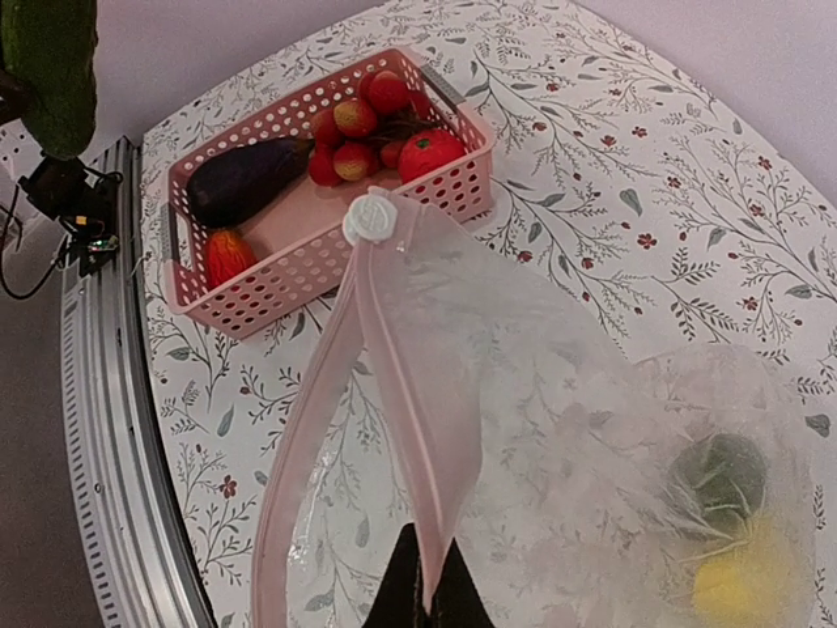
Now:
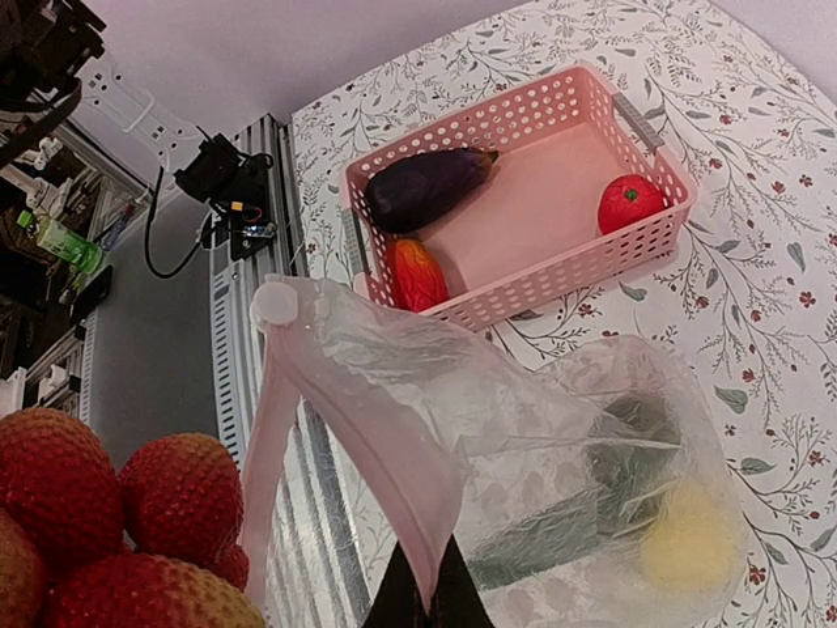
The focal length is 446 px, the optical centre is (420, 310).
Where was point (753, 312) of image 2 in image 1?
[584, 259]
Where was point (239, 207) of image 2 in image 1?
[83, 221]
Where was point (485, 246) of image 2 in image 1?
[300, 231]
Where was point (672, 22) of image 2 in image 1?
[508, 11]
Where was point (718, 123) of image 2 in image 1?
[544, 91]
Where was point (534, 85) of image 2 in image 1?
[347, 71]
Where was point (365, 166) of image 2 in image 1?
[188, 165]
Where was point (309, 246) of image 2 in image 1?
[146, 254]
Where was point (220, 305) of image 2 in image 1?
[69, 321]
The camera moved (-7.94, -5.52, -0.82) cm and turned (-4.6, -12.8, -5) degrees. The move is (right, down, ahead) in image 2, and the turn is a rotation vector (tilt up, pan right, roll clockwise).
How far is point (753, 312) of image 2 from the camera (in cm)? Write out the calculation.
Same point in image 1: (584, 259)
Lens distortion: too large to triangulate
Depth by eye ≈ 31.8 cm
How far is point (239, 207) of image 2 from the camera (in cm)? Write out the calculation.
Same point in image 1: (83, 221)
Lens distortion: too large to triangulate
Depth by eye ≈ 54.6 cm
